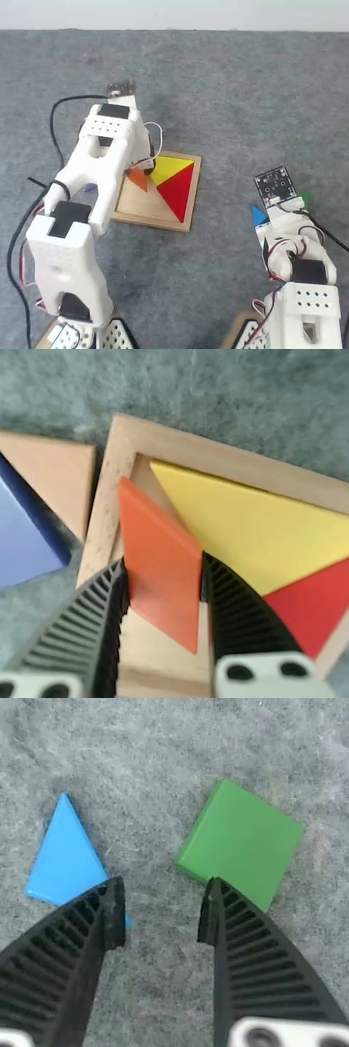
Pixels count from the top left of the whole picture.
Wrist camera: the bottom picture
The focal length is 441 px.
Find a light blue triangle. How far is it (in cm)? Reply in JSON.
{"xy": [68, 862], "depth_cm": 14.0}
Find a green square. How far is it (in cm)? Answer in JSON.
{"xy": [242, 843], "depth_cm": 15.3}
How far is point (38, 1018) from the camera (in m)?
0.082
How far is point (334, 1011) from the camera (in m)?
0.084
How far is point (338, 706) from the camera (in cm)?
18.6
